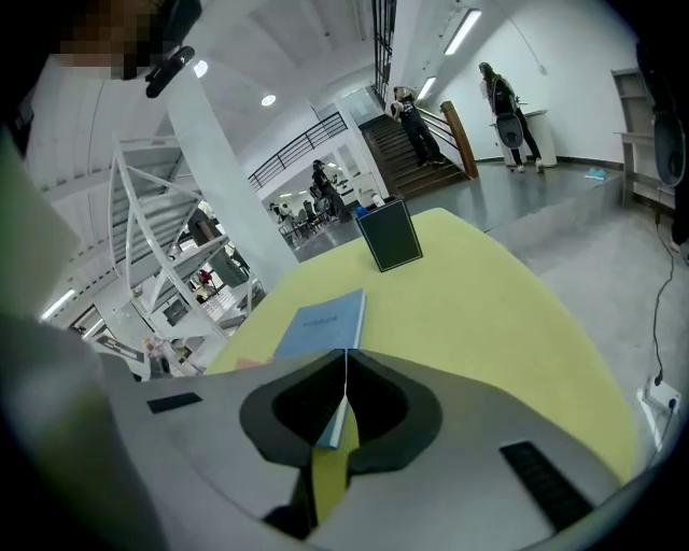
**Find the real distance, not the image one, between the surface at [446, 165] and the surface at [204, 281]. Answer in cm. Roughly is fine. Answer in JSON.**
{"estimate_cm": 693}

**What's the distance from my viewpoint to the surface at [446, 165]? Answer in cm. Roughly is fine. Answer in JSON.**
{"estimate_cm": 238}

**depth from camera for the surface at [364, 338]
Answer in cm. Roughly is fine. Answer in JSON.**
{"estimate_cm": 20}

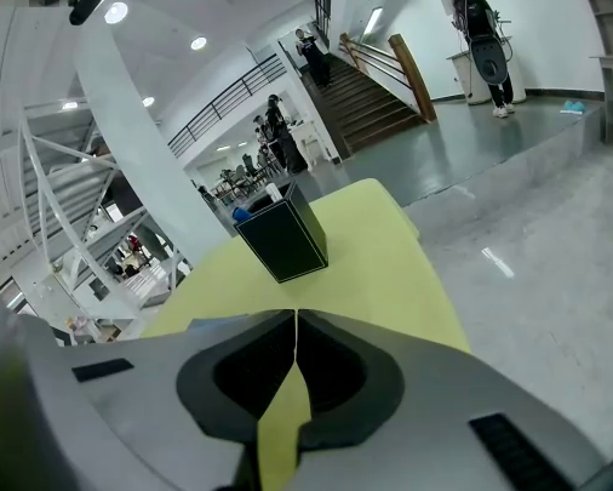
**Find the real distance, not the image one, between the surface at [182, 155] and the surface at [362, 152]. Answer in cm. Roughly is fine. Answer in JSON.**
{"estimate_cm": 556}

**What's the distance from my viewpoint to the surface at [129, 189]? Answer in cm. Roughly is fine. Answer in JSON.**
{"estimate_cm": 111}

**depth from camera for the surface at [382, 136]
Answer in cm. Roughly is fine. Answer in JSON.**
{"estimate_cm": 225}

